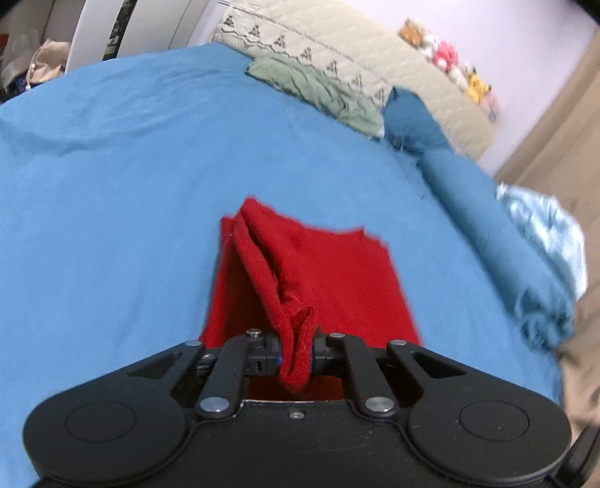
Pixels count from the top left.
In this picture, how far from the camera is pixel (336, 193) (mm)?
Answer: about 561 mm
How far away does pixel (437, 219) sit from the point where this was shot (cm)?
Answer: about 83.0 cm
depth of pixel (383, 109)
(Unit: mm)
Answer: about 1433 mm
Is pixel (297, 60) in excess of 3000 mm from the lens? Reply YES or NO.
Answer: NO
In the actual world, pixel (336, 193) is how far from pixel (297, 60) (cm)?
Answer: about 117.5 cm
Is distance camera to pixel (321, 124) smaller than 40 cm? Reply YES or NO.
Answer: NO
